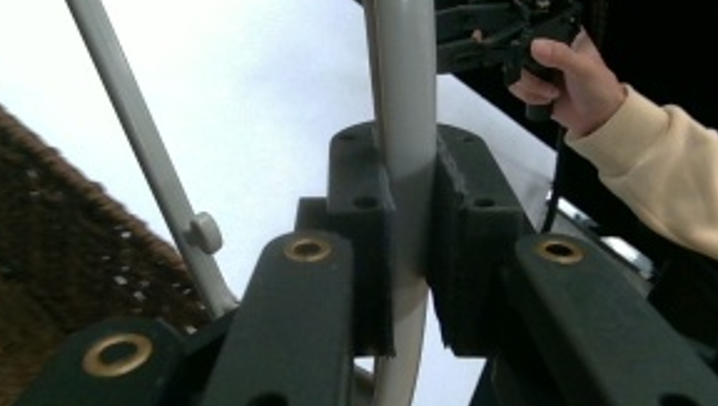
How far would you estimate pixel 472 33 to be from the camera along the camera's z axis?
1.623 ft

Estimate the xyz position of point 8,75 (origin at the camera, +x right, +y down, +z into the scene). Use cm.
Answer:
(-24.1, -8.7, 37.9)

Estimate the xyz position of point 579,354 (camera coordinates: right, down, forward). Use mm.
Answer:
(25, 17, 59)

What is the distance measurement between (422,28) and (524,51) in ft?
1.252

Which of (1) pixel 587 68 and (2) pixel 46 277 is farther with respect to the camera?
(1) pixel 587 68

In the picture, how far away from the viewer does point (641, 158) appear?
1.586 feet

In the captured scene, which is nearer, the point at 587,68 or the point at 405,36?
the point at 405,36

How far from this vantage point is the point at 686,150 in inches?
18.51

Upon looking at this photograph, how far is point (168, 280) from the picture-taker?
0.216 meters

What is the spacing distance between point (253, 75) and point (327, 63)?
97 mm

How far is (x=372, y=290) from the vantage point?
3.46 inches

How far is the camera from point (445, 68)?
1.484 ft

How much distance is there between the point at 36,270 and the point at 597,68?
0.439m

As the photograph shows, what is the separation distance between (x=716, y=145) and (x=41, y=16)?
571mm

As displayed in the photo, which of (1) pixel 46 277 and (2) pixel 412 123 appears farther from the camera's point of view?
(1) pixel 46 277

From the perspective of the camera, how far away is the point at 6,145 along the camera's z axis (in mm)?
223

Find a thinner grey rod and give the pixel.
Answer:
[135,128]

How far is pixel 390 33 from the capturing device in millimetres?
87
